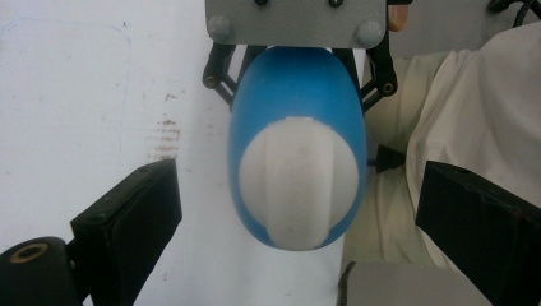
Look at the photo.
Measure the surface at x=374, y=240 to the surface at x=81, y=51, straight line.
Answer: approximately 52.9 centimeters
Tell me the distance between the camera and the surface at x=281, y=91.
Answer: approximately 9.3 centimeters
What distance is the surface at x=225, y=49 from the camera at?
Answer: approximately 14.4 centimeters
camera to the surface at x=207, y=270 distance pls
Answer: approximately 36.3 centimeters
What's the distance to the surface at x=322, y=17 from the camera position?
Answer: approximately 8.8 centimeters
